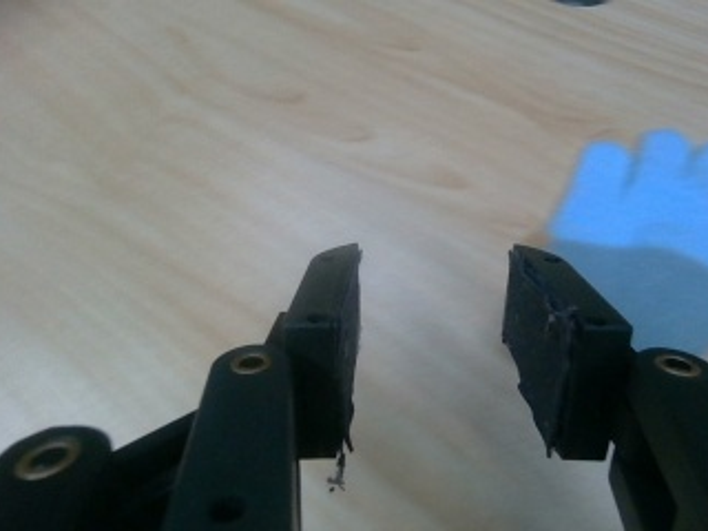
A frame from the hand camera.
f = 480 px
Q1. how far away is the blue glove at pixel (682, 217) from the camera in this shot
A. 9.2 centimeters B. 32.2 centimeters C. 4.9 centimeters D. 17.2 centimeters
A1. D

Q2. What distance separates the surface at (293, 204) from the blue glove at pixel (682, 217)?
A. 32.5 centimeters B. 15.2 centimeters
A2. B

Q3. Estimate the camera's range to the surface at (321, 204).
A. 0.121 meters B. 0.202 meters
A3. B

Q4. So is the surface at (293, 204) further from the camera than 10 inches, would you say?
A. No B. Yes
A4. A

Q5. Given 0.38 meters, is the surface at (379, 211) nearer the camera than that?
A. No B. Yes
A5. B

